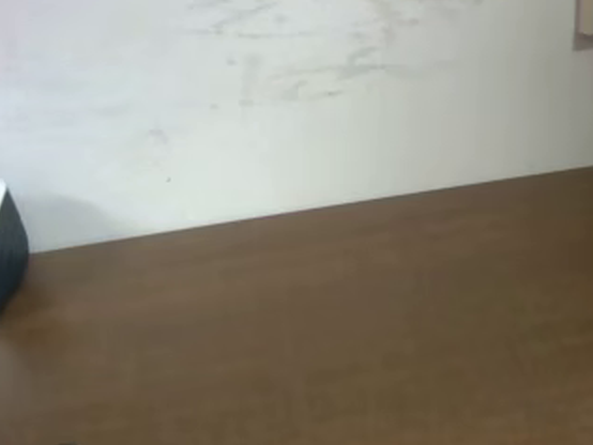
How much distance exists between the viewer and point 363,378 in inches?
15.00

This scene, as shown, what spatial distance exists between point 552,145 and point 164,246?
41.7cm

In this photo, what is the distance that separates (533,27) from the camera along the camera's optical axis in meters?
0.58

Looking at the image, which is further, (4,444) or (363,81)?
(363,81)

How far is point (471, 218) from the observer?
22.32 inches

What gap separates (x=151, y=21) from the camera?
1.851ft

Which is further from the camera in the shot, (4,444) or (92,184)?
(92,184)

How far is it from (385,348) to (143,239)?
322mm

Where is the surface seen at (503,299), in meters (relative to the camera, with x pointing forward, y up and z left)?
(0.434, -0.057, -0.154)

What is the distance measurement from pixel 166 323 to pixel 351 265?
0.516 feet

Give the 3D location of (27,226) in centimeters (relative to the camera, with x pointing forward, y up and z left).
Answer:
(64.0, -0.5, 26.0)

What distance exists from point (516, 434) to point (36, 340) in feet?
1.19

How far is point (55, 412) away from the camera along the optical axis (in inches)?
15.96

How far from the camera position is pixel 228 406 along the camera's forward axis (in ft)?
1.25

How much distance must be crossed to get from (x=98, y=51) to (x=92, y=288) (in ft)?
0.68

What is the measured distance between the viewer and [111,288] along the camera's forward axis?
550 millimetres

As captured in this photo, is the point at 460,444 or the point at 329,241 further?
the point at 329,241

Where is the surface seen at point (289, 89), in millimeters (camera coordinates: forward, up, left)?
(594, 126, 4)

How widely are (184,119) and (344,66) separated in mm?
159

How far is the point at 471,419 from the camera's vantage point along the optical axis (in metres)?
0.33

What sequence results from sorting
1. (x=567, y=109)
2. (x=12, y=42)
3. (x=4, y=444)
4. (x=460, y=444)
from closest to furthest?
(x=460, y=444), (x=4, y=444), (x=12, y=42), (x=567, y=109)

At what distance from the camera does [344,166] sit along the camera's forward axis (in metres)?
0.63

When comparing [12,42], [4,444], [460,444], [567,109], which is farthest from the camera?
[567,109]
